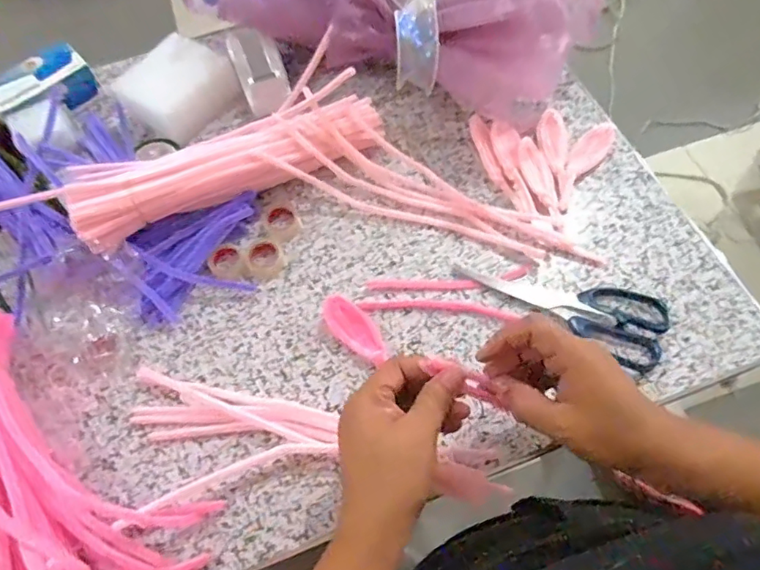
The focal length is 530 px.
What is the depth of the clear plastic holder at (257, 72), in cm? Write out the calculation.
Edges: (242, 27), (275, 111)
Real size parallel to the image plane ≈ 9.9 cm
Size in pixels = √((275 − 242)² + (111 − 27)²) = 90 px
Depth = focal length × real size / size in pixels = 530 × 9.9 / 90 = 58.3 cm
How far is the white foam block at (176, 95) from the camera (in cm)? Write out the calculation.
Edges: (141, 124), (224, 55)
Real size parallel to the image plane ≈ 11.8 cm
Size in pixels = √((224 − 141)² + (124 − 55)²) = 108 px
Depth = focal length × real size / size in pixels = 530 × 11.8 / 108 = 57.9 cm
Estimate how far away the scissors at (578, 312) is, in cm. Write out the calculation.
Edges: (454, 266), (647, 373)
Real size parallel to the image plane ≈ 19.6 cm
Size in pixels = √((647 − 454)² + (373 − 266)²) = 221 px
Depth = focal length × real size / size in pixels = 530 × 19.6 / 221 = 47.0 cm
